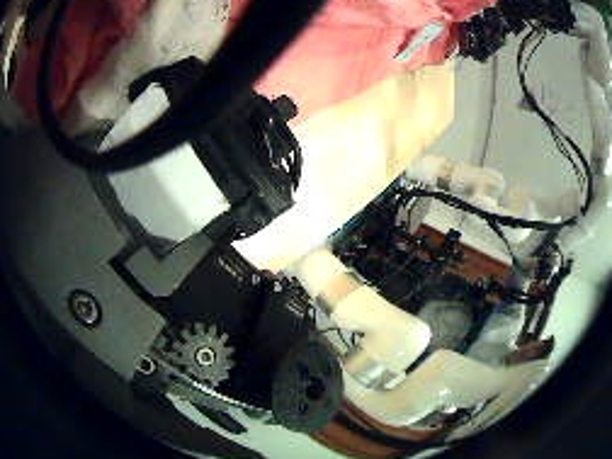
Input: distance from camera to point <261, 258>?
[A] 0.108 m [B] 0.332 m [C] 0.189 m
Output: [B] 0.332 m
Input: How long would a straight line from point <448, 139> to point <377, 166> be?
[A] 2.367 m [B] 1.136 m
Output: [B] 1.136 m
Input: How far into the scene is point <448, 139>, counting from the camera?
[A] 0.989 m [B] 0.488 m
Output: [A] 0.989 m
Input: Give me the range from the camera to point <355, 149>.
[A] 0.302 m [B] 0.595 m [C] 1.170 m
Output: [A] 0.302 m
